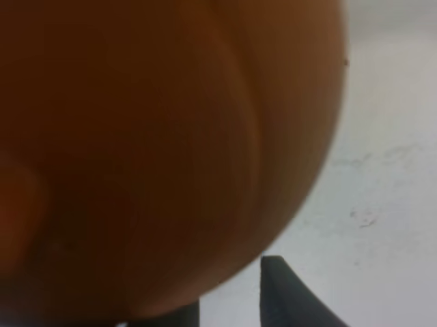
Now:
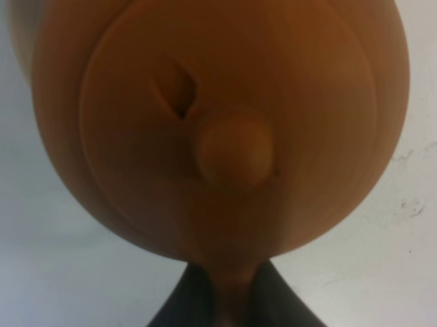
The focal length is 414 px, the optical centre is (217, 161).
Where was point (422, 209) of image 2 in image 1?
[376, 223]
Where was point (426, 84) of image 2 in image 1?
[402, 81]
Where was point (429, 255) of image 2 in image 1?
[377, 270]
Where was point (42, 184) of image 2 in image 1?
out of view
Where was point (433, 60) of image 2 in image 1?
[416, 50]
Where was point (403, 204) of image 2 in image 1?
[354, 216]
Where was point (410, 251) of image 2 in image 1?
[356, 265]
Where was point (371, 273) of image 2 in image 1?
[310, 282]
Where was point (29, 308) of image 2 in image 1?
out of view
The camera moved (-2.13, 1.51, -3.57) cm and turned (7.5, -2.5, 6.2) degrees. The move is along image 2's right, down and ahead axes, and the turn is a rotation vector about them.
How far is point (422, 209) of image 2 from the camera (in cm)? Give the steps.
In image 1: (376, 223)
Lens distortion: small
With the camera's turn undone = (376, 223) rotated by (-7.5, 2.5, -6.2) degrees = (411, 262)
Disparity in y = 262 - 209 = 53 px
Pixels from centre = 262 - 161 = 101 px
Depth = (focal length * move down - pixels from centre * move ahead) / disparity = (414 * 1.51 - 101 * (-3.57)) / 53 = (625.14 - (-360.57)) / 53 = 985.71 / 53 = 18.6 cm
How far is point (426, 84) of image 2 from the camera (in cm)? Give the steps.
In image 1: (402, 81)
Lens distortion: small
With the camera's turn undone = (402, 81) rotated by (-7.5, 2.5, -6.2) degrees = (413, 115)
Disparity in y = 115 - 84 = 31 px
Pixels from centre = 115 - 161 = -46 px
Depth = (focal length * move down - pixels from centre * move ahead) / disparity = (414 * 1.51 - (-46) * (-3.57)) / 31 = (625.14 - 164.22) / 31 = 460.92 / 31 = 14.9 cm
